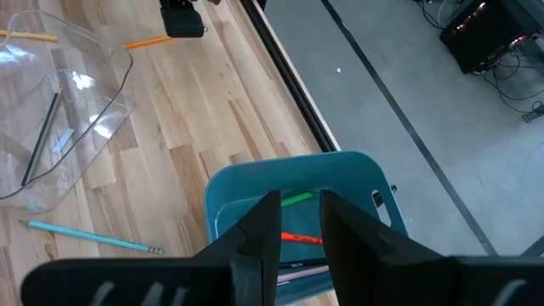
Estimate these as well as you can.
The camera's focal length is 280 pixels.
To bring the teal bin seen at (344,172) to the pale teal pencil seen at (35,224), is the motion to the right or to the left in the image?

left

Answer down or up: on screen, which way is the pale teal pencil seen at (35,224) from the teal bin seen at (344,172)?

down

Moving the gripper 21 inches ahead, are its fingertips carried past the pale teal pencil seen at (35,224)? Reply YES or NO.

YES

